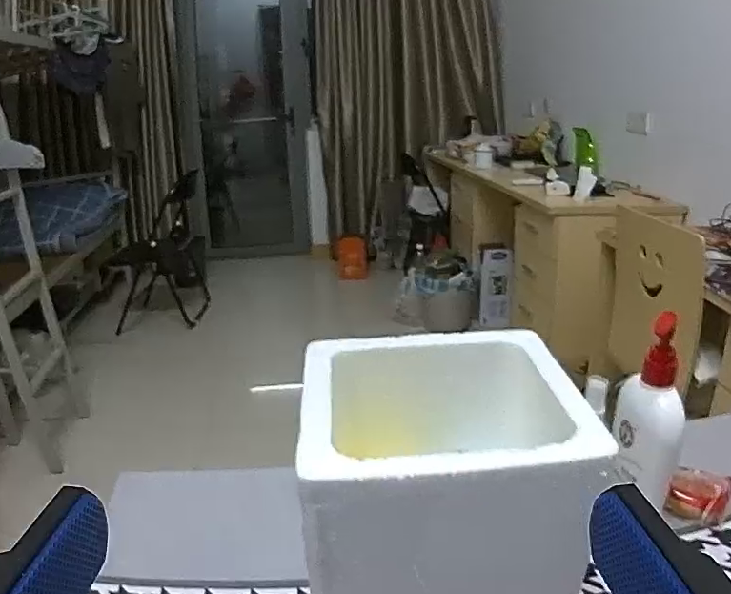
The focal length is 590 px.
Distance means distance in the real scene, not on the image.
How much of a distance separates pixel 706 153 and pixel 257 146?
2840mm

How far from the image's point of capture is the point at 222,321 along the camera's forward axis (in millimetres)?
2899

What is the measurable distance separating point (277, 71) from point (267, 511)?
360.8 centimetres

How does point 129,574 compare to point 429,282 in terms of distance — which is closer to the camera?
point 129,574

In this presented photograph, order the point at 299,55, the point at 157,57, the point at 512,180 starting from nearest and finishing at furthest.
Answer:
the point at 512,180 < the point at 157,57 < the point at 299,55

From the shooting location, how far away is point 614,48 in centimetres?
221.8

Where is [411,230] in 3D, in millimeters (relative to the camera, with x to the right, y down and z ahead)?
(257, -373, 3275)

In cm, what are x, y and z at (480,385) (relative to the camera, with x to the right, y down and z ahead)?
(8.9, 6.8, 44.1)

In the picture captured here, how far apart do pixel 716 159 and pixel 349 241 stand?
2184 millimetres

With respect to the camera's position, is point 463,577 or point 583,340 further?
point 583,340

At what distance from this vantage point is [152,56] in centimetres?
331.7

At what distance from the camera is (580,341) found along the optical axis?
192.8 centimetres

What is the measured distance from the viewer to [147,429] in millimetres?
1956

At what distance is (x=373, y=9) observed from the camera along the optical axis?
11.173ft

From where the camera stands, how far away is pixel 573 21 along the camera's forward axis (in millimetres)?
2535

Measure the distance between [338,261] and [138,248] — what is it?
1.260 meters

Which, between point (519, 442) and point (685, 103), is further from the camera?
point (685, 103)

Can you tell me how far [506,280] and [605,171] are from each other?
0.688 metres

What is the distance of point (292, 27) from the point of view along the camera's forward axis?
3.549m

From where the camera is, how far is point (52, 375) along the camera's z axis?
89.30 inches

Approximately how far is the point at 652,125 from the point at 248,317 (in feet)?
6.885

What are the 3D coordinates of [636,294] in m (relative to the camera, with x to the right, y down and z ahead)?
(0.644, -0.011, 1.294)

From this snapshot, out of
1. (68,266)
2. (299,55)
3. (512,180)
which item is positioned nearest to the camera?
(512,180)
